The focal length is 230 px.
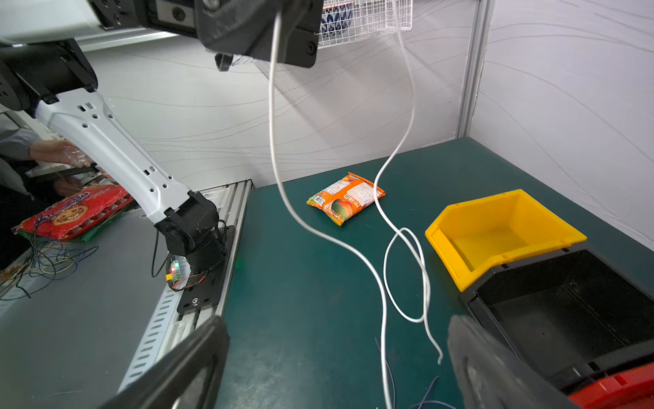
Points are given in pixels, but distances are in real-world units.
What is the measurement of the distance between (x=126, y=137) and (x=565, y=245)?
64.9 centimetres

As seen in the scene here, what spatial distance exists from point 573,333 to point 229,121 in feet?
2.603

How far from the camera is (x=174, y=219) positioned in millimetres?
366

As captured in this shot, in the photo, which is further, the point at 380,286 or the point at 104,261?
the point at 104,261

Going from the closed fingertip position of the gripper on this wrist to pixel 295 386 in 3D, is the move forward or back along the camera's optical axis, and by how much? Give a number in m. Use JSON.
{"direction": "forward", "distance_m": 0.212}

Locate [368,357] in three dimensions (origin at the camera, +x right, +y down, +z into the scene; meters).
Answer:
(0.047, 0.208, 0.323)

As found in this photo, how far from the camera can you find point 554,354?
0.973 feet

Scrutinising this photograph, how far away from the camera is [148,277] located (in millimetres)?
485

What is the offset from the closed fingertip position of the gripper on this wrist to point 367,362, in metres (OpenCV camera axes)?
(0.044, 0.160, 0.224)

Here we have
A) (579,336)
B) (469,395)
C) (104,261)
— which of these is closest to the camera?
(469,395)

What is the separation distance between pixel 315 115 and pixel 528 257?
565 mm

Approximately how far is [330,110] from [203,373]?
65.8 cm

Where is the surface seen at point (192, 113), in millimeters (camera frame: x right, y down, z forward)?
(-383, -214, 615)

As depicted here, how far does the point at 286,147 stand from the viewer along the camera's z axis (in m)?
0.701

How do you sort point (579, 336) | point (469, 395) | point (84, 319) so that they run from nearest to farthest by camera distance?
point (469, 395)
point (579, 336)
point (84, 319)

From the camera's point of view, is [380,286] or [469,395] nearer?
[469,395]

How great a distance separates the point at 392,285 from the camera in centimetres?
40.4

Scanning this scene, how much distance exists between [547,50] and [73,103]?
2.826 ft

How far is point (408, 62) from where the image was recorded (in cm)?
63.6

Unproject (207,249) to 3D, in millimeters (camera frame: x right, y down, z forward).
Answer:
(-244, 89, 436)

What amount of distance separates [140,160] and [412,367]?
48.3 cm

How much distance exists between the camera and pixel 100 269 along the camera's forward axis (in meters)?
0.522

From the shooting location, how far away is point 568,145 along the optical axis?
0.513 metres

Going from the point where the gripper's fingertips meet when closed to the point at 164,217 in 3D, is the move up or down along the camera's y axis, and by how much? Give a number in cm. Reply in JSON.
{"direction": "up", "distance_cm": 2.3}

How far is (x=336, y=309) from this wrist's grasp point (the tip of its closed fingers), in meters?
0.313

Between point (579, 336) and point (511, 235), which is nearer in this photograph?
point (579, 336)

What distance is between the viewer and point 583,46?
17.88 inches
